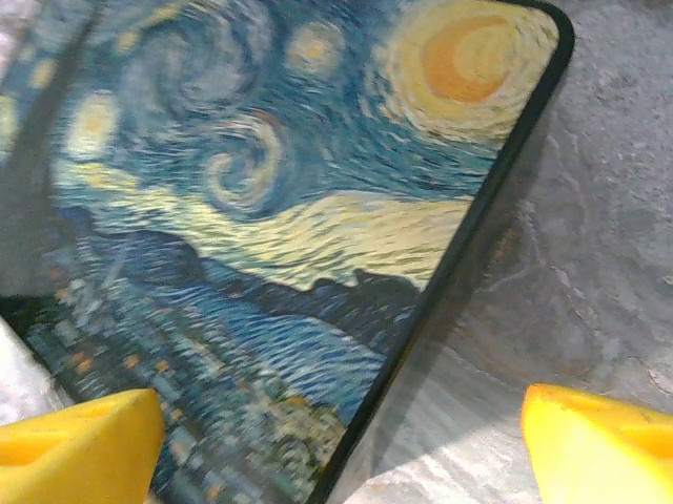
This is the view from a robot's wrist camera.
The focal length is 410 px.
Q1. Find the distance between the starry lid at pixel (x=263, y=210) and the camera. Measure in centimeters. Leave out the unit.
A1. 12.7

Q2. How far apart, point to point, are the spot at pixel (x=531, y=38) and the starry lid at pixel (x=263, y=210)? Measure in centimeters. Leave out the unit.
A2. 8.8

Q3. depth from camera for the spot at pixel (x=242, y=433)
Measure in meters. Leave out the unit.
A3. 0.114

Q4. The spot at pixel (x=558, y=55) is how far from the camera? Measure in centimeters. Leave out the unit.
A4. 10.3

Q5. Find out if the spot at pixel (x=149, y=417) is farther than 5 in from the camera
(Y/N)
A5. N

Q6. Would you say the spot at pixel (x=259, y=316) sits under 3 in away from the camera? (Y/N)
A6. N

